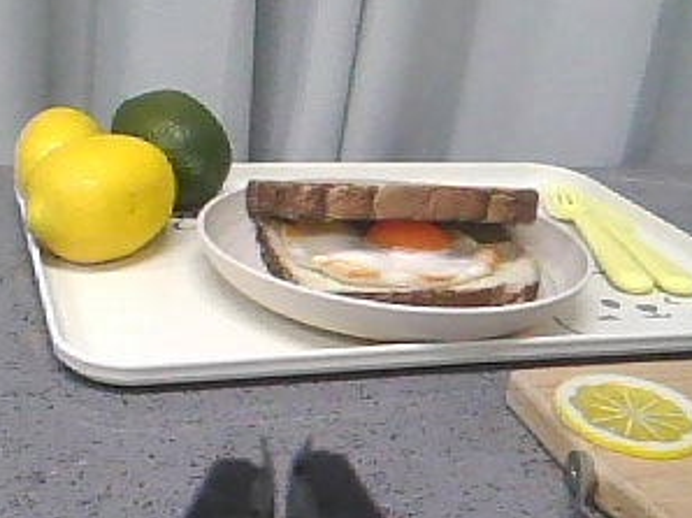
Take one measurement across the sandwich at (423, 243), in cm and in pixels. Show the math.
Physical size ≈ 13.8 cm
Endpoints: (258, 243), (521, 243)
Size in pixels = 521 − 258 = 263 px
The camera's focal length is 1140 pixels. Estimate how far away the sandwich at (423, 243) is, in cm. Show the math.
Distance = focal length × physical size ÷ size in pixels = 1140 × 13.8 ÷ 263 = 59.8 cm
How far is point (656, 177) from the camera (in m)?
0.816
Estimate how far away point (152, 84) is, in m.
0.758
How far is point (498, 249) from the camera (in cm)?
57.9
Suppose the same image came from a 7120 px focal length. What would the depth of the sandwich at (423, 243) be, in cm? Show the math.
Distance = focal length × physical size ÷ size in pixels = 7120 × 13.8 ÷ 263 = 373.6 cm
